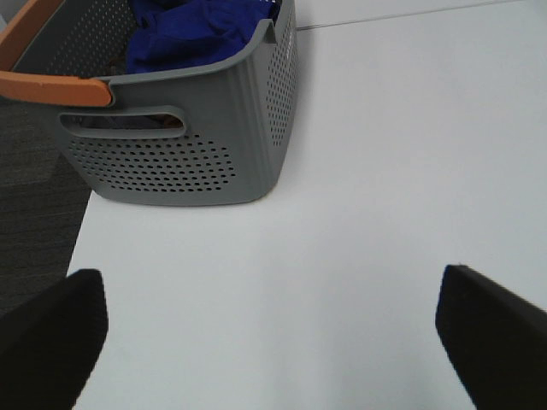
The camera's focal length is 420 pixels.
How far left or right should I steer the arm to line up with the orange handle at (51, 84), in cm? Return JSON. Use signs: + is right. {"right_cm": -17.7}
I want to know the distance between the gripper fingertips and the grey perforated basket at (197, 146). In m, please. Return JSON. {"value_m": 0.298}
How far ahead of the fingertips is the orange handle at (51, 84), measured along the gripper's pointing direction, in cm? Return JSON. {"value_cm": 25.8}
